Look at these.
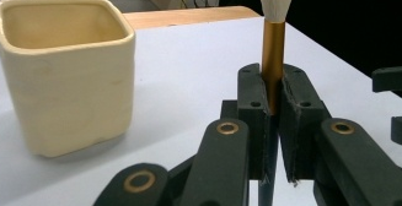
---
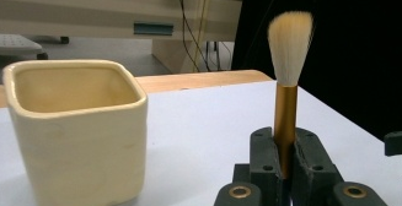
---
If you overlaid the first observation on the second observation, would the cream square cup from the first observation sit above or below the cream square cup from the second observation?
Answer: Above.
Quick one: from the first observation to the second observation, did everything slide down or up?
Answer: Down.
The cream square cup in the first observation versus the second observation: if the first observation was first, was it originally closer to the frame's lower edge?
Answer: No.
